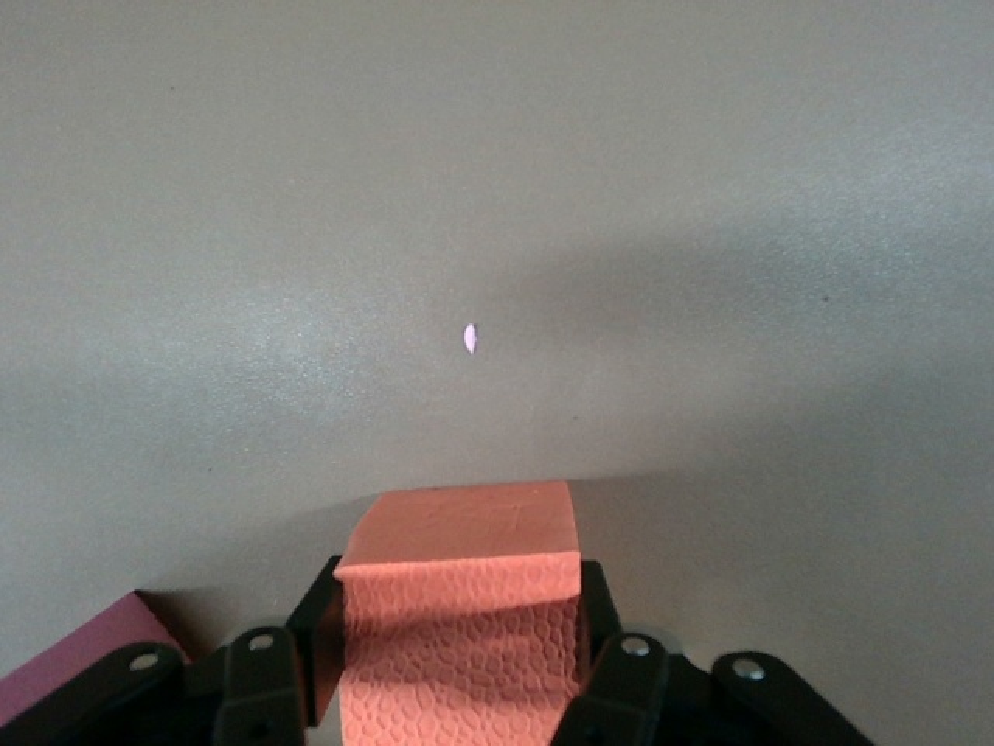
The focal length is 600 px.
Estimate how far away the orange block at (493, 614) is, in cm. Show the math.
True size ≈ 5.4 cm
Endpoints: (345, 618), (576, 612)
Apparent size = √((576 - 345)² + (618 - 612)²) = 231 px
Distance from the camera = focal length · true size / apparent size = 600 · 5.4 / 231 = 14.0 cm
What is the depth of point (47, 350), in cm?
19.9
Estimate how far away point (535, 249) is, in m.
0.187
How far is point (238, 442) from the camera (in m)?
0.199
